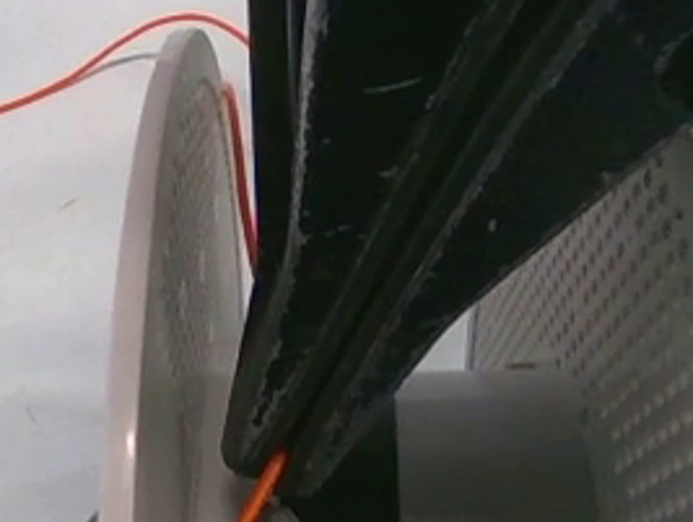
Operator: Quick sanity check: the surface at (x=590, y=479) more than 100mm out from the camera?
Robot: Yes.
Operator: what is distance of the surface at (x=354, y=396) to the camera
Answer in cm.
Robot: 12.7cm.
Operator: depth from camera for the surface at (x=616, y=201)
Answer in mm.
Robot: 154mm.
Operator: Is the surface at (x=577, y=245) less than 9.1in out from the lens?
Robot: Yes.
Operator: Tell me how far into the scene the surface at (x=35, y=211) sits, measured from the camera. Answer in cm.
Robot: 32.8cm.
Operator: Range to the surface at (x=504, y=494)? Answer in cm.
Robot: 16.3cm.
